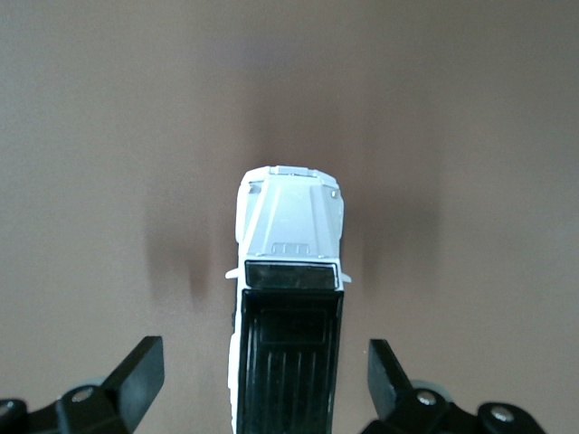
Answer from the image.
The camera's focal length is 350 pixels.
> What would it take, sideways and vertically, for the arm to point at the white jeep toy located at (288, 316)?
0.9 cm to the right and 2.2 cm up.
> What depth would a depth sensor at the camera report for the white jeep toy located at (288, 316)?
14.3 cm.
